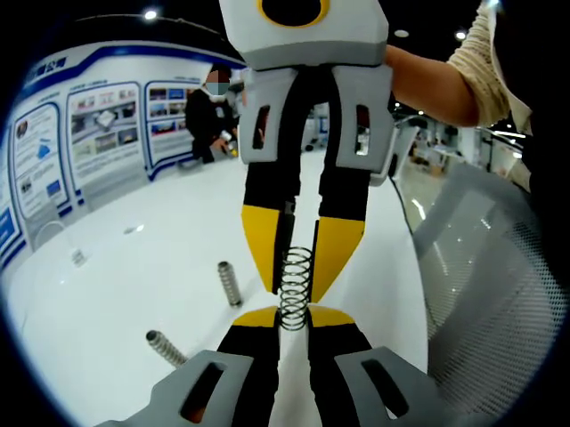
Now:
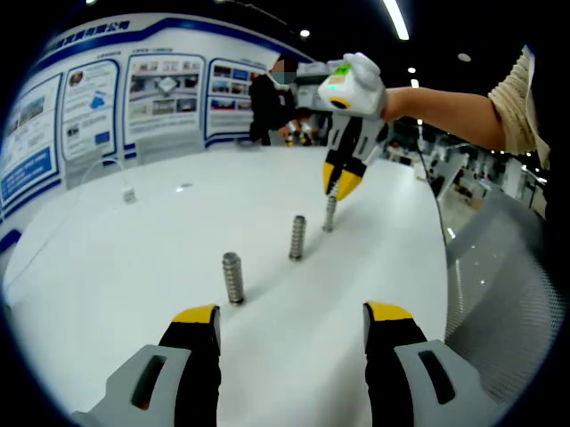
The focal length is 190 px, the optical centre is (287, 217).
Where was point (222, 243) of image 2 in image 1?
[162, 299]
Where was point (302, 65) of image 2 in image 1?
[236, 71]
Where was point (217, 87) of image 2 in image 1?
[155, 111]
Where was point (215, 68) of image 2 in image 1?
[151, 91]
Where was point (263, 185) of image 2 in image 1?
[202, 213]
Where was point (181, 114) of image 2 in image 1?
[124, 146]
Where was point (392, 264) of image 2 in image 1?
[351, 282]
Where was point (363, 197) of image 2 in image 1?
[311, 201]
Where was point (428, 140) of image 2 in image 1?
hidden
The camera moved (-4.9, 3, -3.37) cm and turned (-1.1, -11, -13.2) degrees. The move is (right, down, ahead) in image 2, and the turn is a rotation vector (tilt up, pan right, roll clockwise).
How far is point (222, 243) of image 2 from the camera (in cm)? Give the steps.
Same point in image 1: (162, 299)
Lens distortion: too large to triangulate
Depth ≈ 25.2 cm
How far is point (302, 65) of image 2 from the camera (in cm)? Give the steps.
Same point in image 1: (236, 71)
Lens distortion: too large to triangulate
Depth ≈ 224.8 cm
